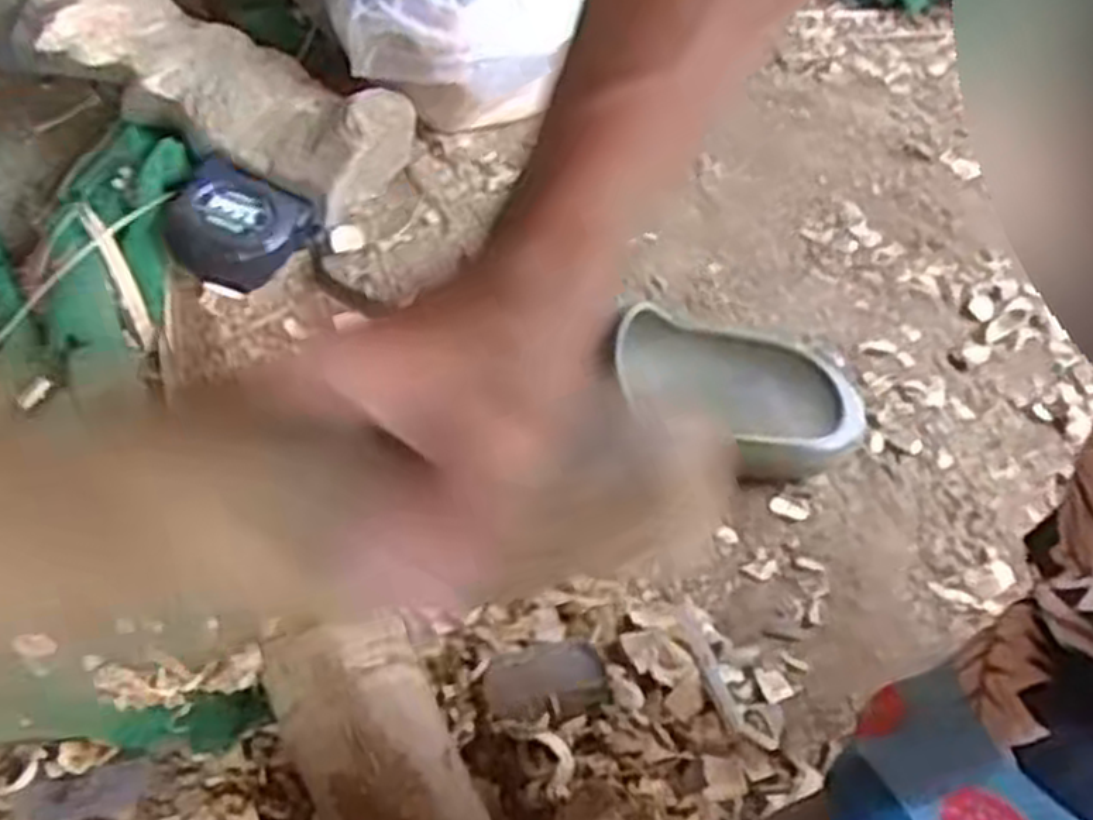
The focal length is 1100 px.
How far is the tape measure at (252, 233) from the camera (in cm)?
74.3
